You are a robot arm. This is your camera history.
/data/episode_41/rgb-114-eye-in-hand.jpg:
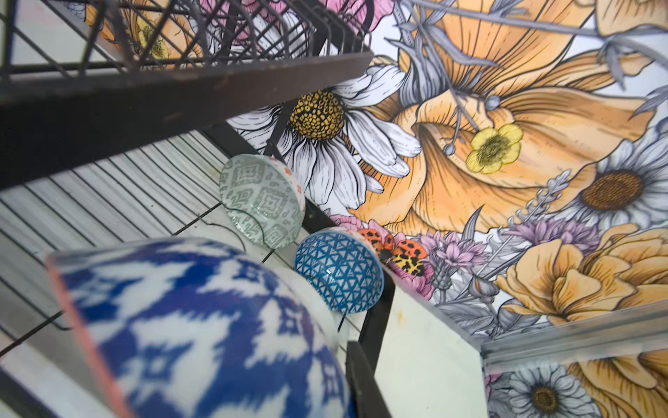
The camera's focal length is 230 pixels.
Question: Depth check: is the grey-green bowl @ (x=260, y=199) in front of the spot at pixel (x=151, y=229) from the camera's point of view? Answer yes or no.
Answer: No.

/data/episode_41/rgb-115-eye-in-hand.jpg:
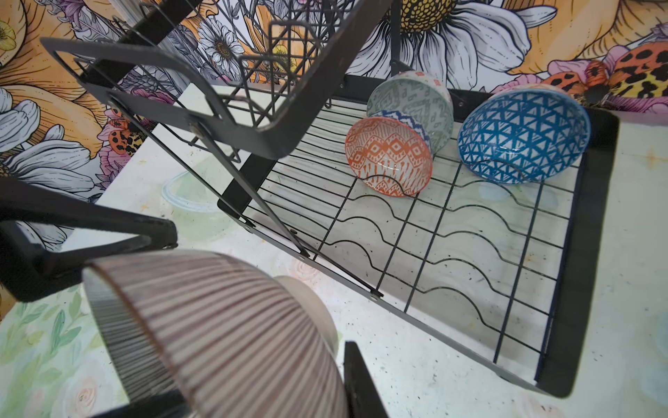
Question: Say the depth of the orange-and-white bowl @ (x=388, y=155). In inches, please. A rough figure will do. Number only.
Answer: 14

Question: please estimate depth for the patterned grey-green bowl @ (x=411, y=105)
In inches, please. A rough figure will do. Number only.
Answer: 14

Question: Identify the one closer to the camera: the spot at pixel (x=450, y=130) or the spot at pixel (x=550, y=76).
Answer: spot at pixel (x=450, y=130)

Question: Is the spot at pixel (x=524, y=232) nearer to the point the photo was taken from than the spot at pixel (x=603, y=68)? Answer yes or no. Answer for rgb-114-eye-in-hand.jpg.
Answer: No.

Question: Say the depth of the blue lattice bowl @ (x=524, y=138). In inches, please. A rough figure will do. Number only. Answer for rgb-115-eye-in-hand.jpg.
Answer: 12

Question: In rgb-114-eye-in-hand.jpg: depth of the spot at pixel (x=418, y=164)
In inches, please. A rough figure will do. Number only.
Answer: 14

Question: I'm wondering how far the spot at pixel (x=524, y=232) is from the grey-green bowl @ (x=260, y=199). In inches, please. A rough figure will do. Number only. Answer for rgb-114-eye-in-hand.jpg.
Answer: 15

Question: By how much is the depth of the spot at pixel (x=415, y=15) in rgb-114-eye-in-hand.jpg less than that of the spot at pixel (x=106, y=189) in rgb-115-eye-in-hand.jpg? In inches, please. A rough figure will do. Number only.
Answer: 11

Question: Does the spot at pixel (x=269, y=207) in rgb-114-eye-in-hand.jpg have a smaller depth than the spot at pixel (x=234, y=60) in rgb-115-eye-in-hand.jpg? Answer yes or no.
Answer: Yes.

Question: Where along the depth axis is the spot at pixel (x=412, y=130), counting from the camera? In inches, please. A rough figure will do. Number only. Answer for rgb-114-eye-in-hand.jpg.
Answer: 13

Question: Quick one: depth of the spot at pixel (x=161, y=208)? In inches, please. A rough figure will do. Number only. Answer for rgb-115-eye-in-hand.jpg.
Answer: 18

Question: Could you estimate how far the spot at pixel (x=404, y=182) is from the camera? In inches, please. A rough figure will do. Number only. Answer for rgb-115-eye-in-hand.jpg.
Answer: 13

